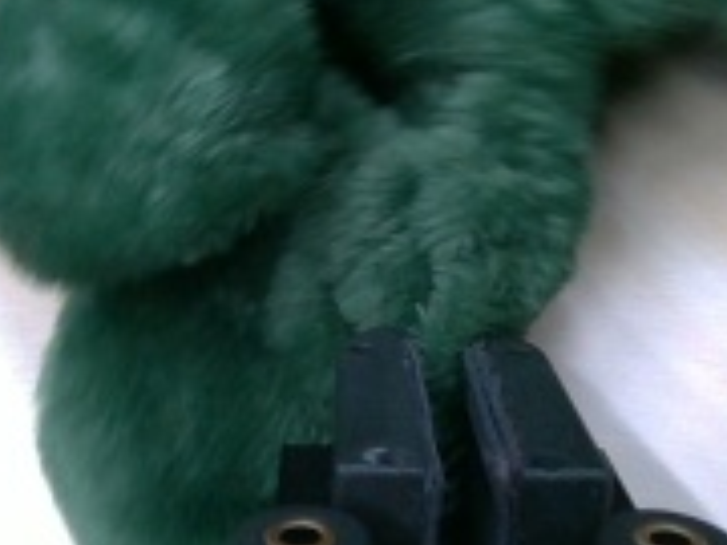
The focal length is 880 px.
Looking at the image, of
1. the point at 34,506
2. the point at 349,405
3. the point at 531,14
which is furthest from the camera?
the point at 34,506

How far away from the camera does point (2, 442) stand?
5.25 inches

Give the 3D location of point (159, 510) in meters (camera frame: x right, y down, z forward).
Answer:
(-0.020, 0.024, 0.086)

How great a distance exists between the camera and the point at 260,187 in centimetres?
8.5

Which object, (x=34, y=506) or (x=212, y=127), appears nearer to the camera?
(x=212, y=127)

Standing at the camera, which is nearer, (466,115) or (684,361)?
(466,115)

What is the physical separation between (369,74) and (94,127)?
3.8 centimetres

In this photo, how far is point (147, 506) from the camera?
8.6 cm

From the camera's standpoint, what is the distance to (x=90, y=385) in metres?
0.089

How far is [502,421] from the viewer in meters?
0.078

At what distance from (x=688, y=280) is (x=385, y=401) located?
65 millimetres

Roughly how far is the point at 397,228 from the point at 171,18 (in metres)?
0.030

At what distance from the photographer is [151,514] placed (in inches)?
3.38

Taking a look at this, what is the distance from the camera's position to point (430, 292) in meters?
0.093

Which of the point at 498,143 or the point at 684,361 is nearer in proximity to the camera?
the point at 498,143

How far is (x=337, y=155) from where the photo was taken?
9.7cm

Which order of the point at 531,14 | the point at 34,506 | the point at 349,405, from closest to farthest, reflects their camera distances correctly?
the point at 349,405
the point at 531,14
the point at 34,506

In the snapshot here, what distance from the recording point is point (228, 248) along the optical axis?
0.309 ft

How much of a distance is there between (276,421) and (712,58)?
97 millimetres

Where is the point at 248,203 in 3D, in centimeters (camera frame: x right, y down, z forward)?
(-1.1, -0.7, 8.5)

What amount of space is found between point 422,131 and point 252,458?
0.040m

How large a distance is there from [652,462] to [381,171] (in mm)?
54

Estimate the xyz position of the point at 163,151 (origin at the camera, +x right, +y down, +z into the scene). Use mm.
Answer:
(-18, -11, 80)
